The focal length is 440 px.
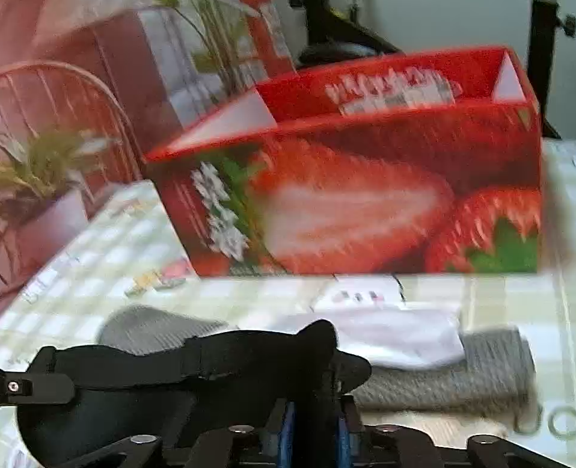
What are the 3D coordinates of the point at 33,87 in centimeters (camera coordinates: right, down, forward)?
(-42.7, -26.1, 64.2)

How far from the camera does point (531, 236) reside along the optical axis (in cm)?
27.7

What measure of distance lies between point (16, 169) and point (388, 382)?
68.0 cm

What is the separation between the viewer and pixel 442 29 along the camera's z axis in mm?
1210

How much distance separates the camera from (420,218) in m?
0.30

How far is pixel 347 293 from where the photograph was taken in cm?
34.3

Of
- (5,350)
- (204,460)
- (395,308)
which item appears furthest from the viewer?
(5,350)

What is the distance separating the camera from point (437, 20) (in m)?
1.21

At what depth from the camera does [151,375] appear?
0.21 m

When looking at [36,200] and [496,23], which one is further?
[496,23]

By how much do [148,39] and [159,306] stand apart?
63.2cm

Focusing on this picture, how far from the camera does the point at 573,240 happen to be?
308 mm

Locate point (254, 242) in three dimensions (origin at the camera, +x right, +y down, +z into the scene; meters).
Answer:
(-0.029, 0.007, 0.378)

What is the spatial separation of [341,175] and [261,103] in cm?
27.3

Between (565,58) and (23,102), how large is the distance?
1313 mm

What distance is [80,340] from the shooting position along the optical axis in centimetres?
40.8

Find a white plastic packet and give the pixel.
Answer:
(395,335)

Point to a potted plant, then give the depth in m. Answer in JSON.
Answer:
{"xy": [29, 177], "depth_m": 0.657}

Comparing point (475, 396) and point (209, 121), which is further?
point (209, 121)
